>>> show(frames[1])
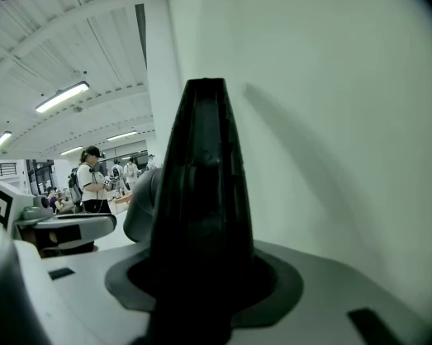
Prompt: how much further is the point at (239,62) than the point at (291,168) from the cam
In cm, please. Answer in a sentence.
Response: The point at (239,62) is farther by 2.3 centimetres.

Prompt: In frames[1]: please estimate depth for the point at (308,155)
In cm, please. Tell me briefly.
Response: About 12.2 centimetres.

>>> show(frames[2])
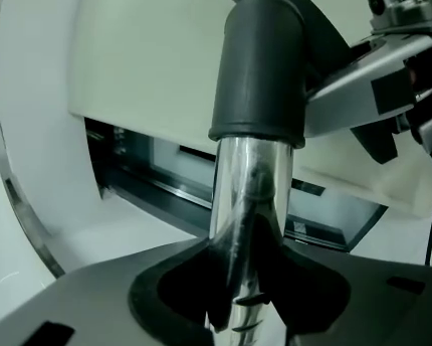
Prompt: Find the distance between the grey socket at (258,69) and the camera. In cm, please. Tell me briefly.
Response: About 6.4 centimetres from the camera.

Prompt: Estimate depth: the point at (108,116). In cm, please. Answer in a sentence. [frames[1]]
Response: I'd say 265.4 centimetres.

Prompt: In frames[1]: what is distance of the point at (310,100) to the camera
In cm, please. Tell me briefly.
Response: About 9.9 centimetres from the camera.

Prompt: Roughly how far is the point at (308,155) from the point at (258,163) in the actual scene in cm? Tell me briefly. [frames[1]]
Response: Straight line: 9.4 centimetres.

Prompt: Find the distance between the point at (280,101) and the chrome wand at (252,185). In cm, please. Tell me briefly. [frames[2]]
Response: Looks like 4.3 centimetres.

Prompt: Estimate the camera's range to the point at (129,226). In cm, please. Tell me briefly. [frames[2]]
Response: Somewhere near 42.3 centimetres.

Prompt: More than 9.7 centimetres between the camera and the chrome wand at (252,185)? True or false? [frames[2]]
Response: False.

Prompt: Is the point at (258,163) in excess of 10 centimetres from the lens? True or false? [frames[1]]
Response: True.

